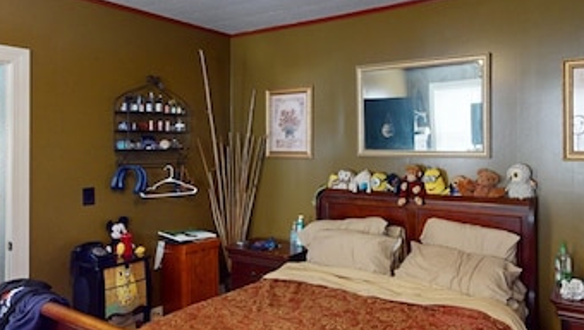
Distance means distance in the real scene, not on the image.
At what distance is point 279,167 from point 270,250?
82 cm

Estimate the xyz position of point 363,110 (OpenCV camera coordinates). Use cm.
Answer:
(61, -45, 363)

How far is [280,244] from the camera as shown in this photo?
401 centimetres

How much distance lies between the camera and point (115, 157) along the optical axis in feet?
12.0

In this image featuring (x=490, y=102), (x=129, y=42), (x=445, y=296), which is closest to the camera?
(x=445, y=296)

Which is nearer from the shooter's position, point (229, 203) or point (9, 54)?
point (9, 54)

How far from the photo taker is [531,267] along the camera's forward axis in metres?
2.72

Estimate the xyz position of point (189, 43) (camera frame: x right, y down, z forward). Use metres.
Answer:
(-0.91, -1.12, 4.15)

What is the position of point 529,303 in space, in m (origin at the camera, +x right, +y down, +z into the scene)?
(1.53, 0.88, 2.74)

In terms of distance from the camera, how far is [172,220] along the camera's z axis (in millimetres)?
4044

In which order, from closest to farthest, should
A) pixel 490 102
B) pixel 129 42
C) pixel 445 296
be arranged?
pixel 445 296
pixel 490 102
pixel 129 42

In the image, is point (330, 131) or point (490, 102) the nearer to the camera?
point (490, 102)

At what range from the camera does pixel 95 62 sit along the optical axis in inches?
139

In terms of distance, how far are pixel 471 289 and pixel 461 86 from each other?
56.3 inches

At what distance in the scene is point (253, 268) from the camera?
3.70m

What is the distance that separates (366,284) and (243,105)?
236cm

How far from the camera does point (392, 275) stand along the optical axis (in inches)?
116

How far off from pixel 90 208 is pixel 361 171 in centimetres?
209

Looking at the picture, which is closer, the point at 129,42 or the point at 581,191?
the point at 581,191

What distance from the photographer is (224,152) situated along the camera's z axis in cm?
443

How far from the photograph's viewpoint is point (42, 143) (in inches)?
128

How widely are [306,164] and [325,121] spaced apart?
1.42ft

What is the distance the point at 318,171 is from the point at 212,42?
1645mm
